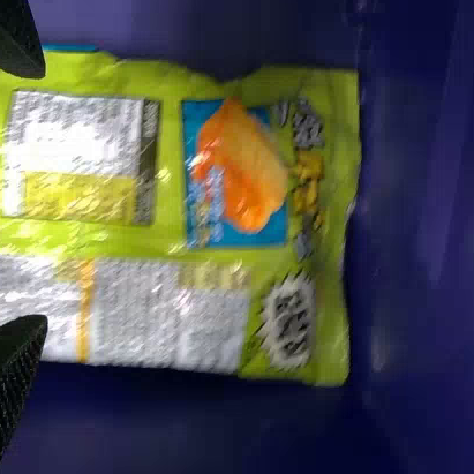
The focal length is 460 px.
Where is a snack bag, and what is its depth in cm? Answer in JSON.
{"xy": [166, 215], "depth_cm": 20.7}
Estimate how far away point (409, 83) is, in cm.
21.5
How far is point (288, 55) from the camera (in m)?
0.250
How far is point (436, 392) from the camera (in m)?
0.190
